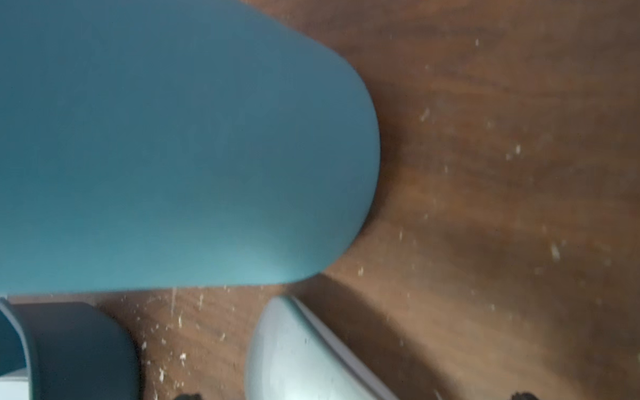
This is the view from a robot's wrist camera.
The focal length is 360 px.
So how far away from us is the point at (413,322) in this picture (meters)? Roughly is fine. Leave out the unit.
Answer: 0.13
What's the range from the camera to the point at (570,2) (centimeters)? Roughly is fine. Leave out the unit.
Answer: 11
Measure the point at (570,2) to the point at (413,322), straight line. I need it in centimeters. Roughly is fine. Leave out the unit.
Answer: 11
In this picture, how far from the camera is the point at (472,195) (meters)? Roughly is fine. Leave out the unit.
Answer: 0.12
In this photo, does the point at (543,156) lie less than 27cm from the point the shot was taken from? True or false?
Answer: True
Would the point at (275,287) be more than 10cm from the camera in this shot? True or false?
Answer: True
